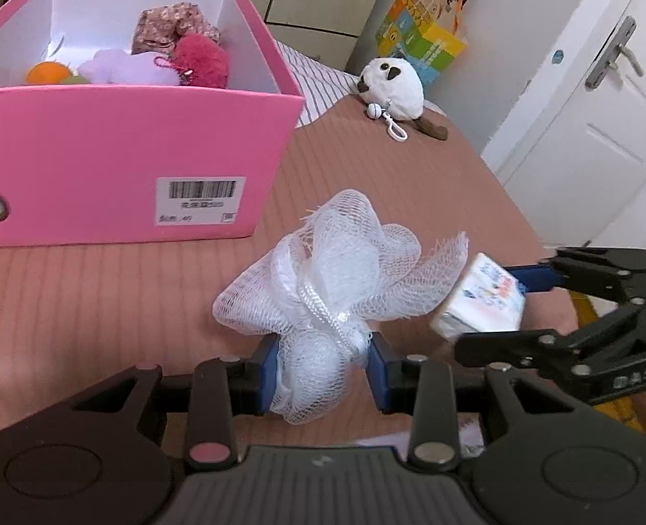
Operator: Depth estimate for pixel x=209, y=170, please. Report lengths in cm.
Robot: 18.9
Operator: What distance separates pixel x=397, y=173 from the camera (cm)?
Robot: 36.7
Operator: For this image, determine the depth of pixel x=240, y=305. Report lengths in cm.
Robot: 14.4
